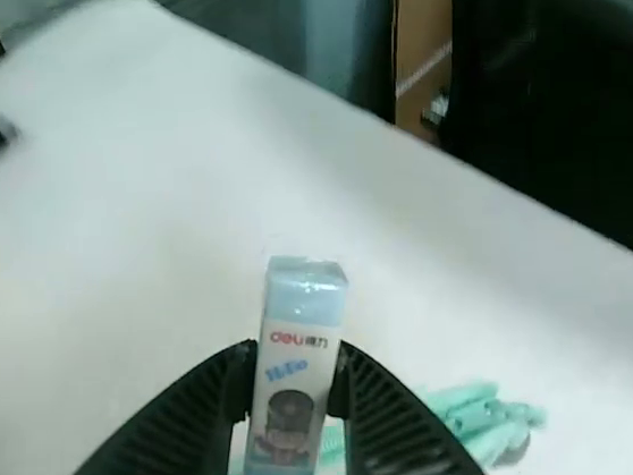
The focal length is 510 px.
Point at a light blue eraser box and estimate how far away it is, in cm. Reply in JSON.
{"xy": [295, 375], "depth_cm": 12.4}
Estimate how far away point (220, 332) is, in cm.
42.0
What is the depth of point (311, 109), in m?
0.56
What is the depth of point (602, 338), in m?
0.42
